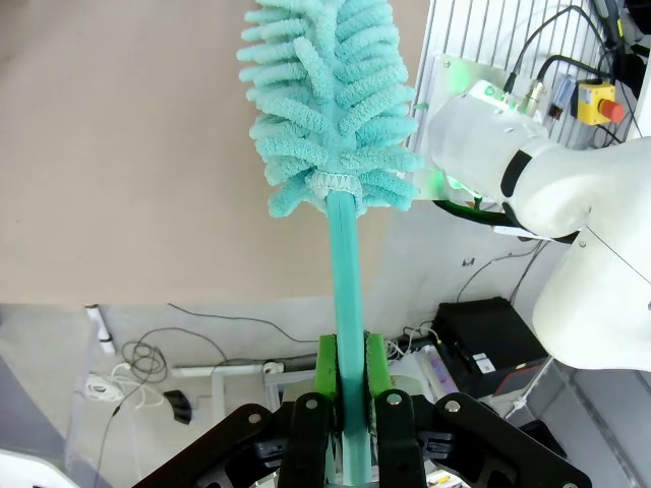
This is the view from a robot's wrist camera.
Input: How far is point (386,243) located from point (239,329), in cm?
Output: 80.6 cm
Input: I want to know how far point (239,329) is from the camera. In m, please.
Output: 1.720 m
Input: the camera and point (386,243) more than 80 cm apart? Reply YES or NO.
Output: YES
